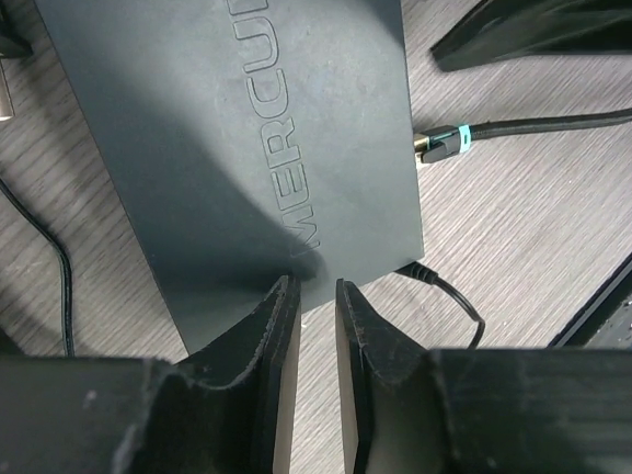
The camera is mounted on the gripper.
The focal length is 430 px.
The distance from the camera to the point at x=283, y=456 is 98 mm.
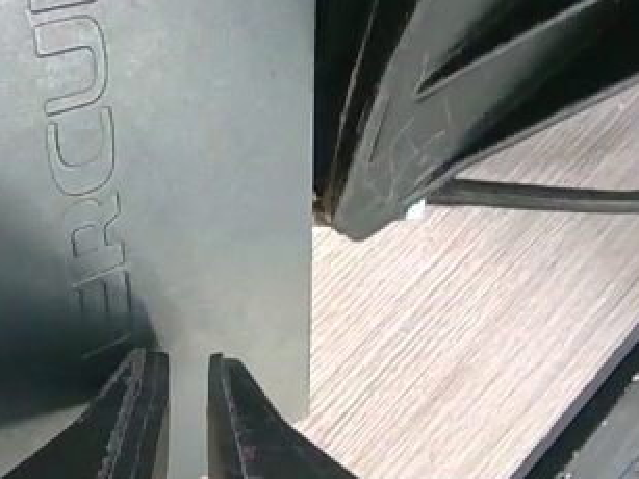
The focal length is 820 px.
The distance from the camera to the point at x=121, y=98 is 127 mm.
